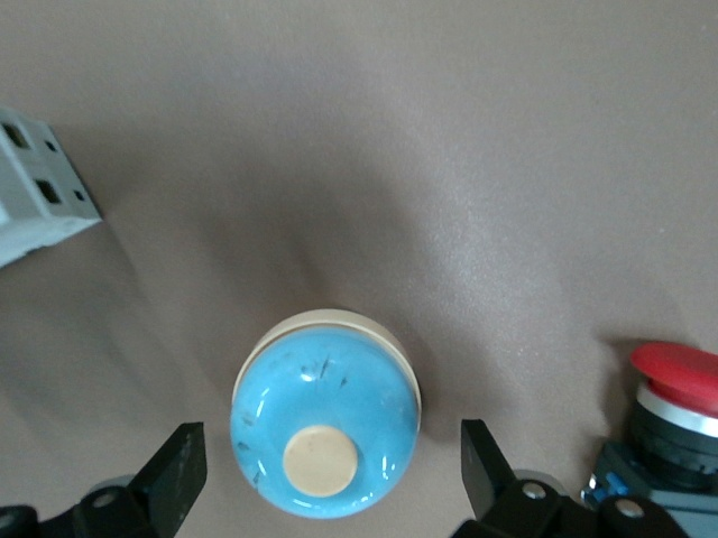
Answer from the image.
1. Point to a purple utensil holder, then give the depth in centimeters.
Can't see any purple utensil holder
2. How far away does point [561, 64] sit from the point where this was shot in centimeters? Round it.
Approximately 14 cm
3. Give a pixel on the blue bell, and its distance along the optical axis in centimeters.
[325, 413], 12 cm
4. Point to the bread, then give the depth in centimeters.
Not found
